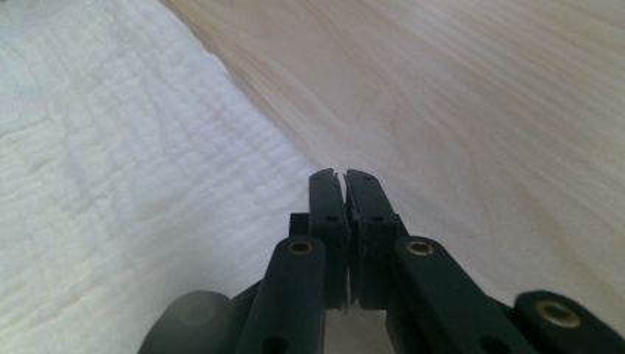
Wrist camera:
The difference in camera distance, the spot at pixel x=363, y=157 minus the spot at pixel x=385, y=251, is 5 centimeters.
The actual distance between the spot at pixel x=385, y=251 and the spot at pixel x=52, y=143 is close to 17 centimeters.
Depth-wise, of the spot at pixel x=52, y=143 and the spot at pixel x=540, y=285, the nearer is the spot at pixel x=540, y=285.
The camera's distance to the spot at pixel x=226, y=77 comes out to 16 centimeters.
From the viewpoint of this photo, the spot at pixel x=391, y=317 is 7 centimeters away.
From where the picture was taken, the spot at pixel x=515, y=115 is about 13 centimeters away.
